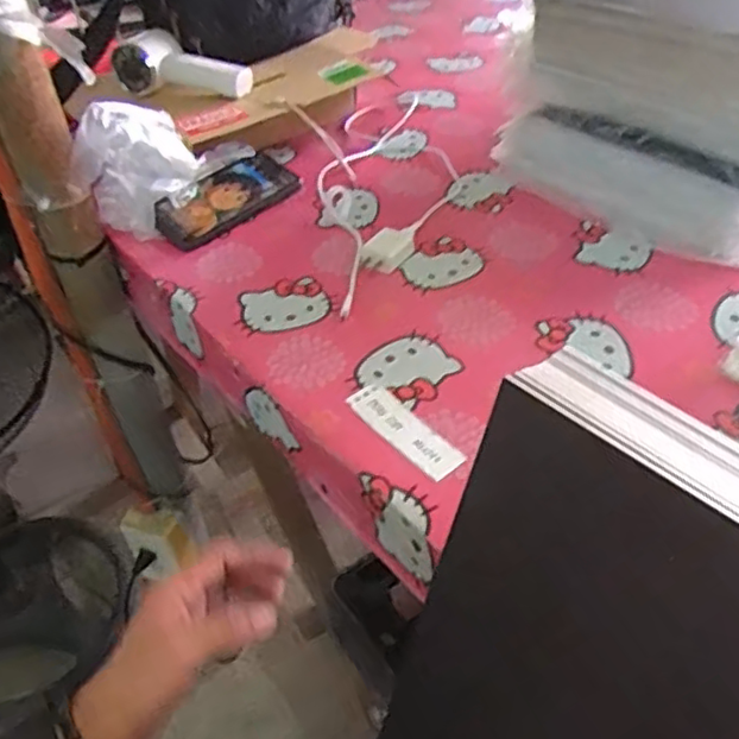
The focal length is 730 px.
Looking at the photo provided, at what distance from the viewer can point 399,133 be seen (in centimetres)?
90.1

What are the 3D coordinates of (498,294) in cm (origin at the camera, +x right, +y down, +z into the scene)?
(11.6, -6.8, 65.8)

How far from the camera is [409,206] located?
770 mm

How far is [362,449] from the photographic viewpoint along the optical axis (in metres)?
0.54

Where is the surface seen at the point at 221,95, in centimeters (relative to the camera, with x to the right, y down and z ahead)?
(-17.0, -31.6, 84.3)

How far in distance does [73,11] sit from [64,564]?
1107 millimetres

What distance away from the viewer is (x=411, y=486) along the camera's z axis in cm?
50.5

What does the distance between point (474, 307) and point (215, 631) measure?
0.37m

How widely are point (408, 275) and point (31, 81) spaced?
37.2 centimetres

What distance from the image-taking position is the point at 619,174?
71.2 centimetres

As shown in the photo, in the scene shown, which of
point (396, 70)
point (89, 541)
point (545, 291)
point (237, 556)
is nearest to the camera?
point (237, 556)

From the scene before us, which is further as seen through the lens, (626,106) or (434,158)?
(434,158)

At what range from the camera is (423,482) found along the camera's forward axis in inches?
19.93

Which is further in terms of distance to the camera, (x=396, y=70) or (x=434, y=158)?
(x=396, y=70)

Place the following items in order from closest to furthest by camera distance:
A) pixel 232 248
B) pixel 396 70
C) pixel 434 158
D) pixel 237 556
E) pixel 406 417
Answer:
pixel 237 556, pixel 406 417, pixel 232 248, pixel 434 158, pixel 396 70

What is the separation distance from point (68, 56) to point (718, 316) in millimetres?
627

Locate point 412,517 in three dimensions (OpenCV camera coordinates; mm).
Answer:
(29, 99, 491)

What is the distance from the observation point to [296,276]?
2.285 feet

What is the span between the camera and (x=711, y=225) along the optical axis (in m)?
0.65

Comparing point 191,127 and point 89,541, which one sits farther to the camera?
point 89,541

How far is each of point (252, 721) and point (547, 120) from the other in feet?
3.31

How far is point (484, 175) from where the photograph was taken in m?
0.81

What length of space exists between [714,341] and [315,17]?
2.175 feet
